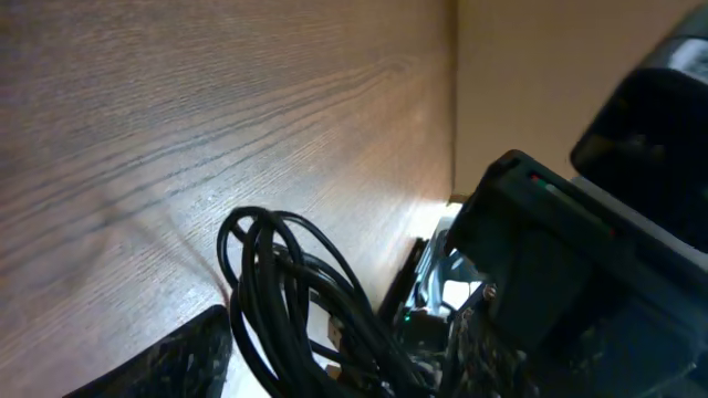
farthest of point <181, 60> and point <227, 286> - point <227, 286>
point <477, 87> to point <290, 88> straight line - 64.9cm
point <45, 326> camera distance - 14.5cm
